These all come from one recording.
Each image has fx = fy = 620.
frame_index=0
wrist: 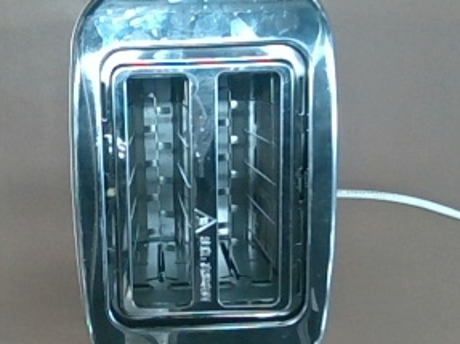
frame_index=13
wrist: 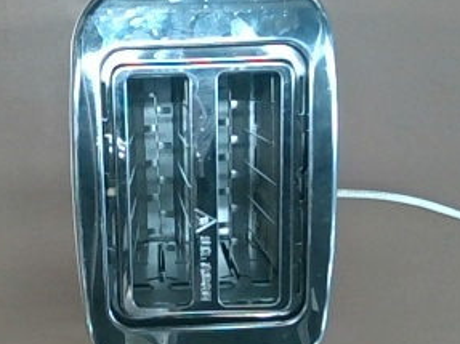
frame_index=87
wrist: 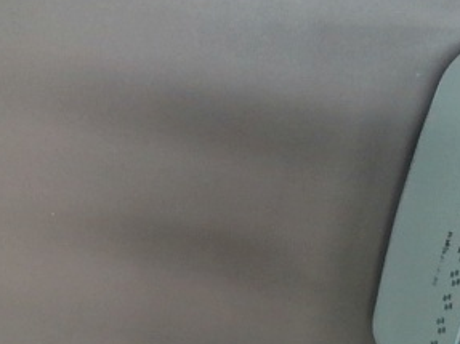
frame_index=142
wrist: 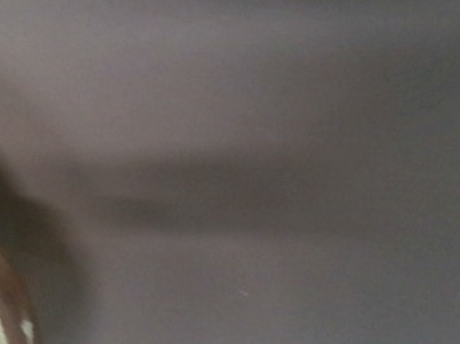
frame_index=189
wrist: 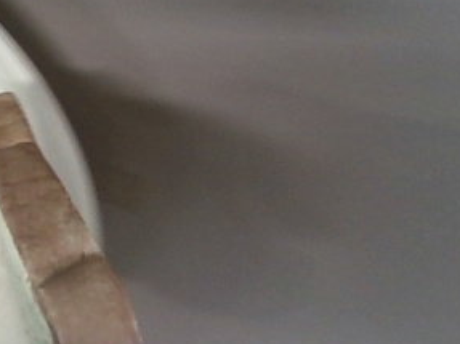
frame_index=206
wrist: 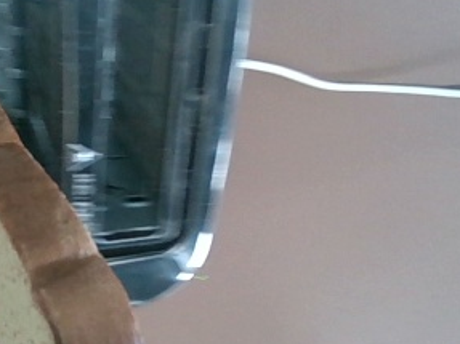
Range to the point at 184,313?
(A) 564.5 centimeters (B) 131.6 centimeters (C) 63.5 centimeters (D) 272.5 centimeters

(C) 63.5 centimeters

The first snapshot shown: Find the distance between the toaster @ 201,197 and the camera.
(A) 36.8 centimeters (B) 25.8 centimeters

(A) 36.8 centimeters

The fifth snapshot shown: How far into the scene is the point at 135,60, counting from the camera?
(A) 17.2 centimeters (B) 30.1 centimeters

(B) 30.1 centimeters

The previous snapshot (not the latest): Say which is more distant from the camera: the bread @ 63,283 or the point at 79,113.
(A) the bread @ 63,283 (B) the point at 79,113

(B) the point at 79,113

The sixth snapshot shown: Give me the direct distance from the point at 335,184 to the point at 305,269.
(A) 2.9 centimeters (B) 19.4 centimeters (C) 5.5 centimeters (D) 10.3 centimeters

(D) 10.3 centimeters

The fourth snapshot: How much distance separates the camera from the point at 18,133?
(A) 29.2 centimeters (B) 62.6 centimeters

(A) 29.2 centimeters

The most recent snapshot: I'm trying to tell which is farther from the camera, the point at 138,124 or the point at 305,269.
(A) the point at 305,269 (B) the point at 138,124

(A) the point at 305,269

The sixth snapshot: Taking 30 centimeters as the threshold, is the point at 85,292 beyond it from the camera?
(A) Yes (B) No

(B) No

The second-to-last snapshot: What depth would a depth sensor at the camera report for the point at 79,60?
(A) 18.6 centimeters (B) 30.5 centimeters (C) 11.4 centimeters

(B) 30.5 centimeters

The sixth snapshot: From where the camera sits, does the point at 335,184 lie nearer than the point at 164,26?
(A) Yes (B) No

(B) No

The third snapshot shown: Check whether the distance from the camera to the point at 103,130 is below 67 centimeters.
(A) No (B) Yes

(B) Yes

